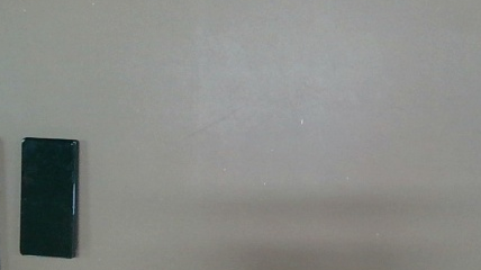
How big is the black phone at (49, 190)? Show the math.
Physical size ≈ 15.6 cm
Edges: (48, 255), (50, 138)
Apparent size = √((50 - 48)² + (255 - 138)²) = 117 px
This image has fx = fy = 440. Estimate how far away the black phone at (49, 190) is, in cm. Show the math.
Depth = focal length · physical size / apparent size = 440 · 15.6 / 117 = 58.7 cm
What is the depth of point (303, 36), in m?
0.556
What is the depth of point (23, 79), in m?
0.565
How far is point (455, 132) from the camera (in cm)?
56.2
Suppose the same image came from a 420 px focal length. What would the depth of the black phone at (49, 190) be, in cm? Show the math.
Depth = focal length · physical size / apparent size = 420 · 15.6 / 117 = 56.0 cm
